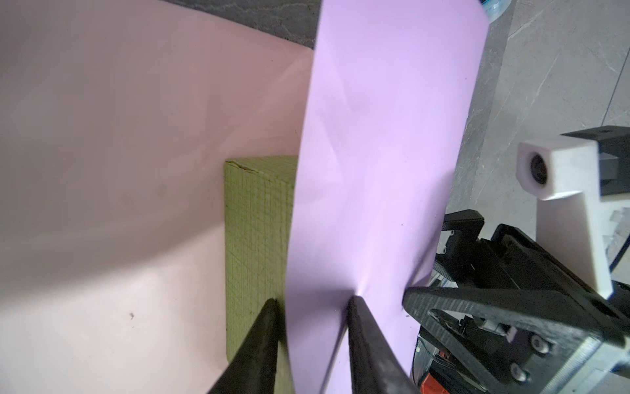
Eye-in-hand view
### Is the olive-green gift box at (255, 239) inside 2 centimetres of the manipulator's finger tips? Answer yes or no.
No.

